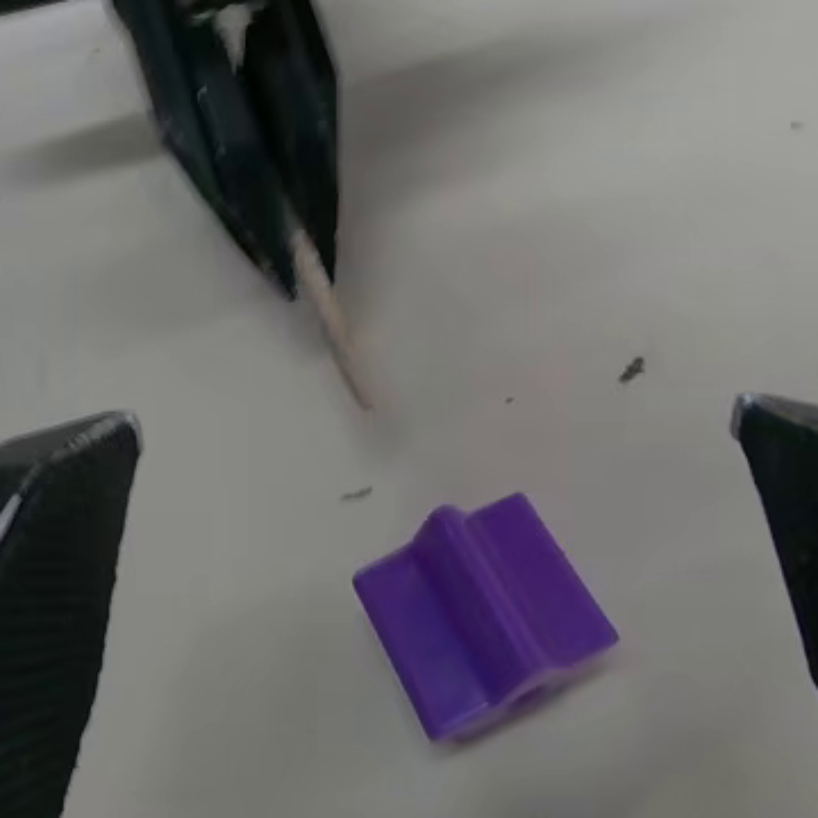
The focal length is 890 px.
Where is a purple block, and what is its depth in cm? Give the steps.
Pixel: (482, 614)
Edge pixels: (396, 667), (564, 554)
Size in the image = sqrt((564 - 396)^2 + (667 - 554)^2) = 202 px
Physical size ≈ 3.3 cm
Depth = focal length * physical size / size in the image = 890 * 3.3 / 202 = 14.5 cm
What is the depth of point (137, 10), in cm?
17.5
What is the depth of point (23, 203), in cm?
20.8
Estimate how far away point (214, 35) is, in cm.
17.2
